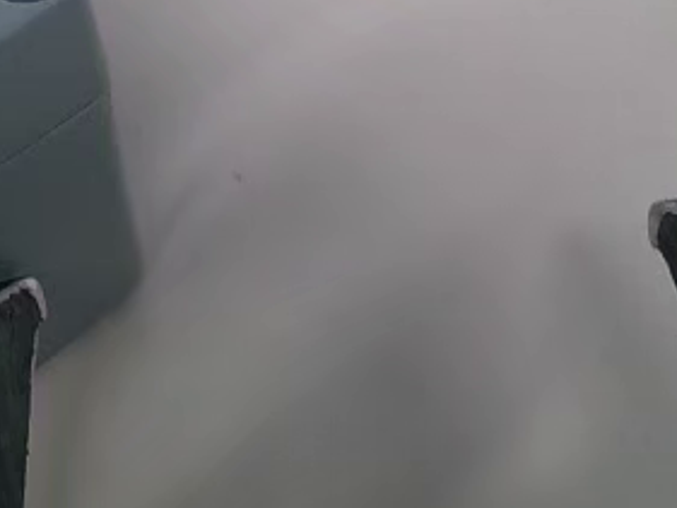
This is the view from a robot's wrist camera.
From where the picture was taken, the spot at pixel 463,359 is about 0.130 meters away.
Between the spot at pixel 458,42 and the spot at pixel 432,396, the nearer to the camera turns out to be the spot at pixel 432,396.
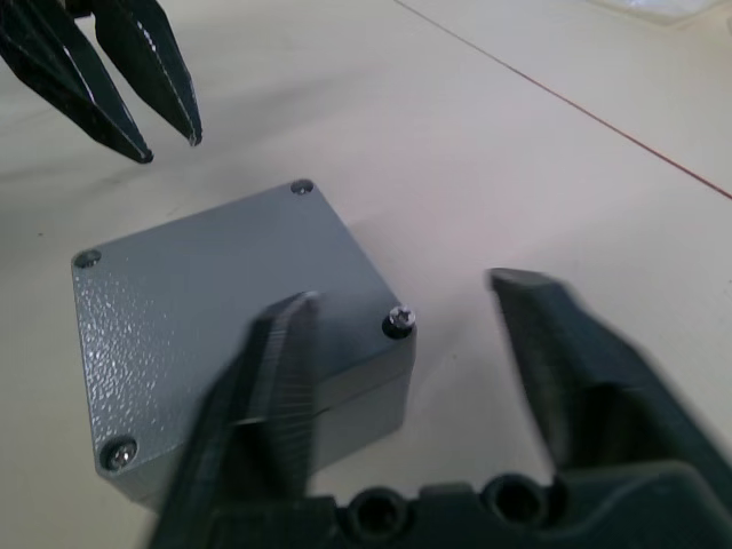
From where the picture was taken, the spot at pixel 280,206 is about 0.139 meters away.
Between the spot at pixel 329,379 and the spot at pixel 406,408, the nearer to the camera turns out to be the spot at pixel 329,379.
